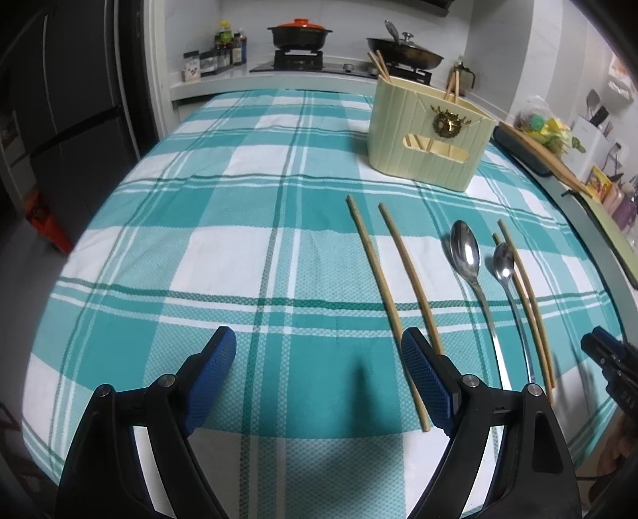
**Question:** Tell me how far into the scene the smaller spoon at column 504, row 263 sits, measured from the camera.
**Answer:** 0.204 meters

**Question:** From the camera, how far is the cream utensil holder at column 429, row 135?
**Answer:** 0.253 meters

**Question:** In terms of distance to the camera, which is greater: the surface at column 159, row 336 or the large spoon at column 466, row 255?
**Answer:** the large spoon at column 466, row 255

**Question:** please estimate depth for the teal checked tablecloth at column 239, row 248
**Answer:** 0.209 meters

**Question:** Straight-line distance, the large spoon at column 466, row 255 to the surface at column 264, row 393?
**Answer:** 0.211 meters

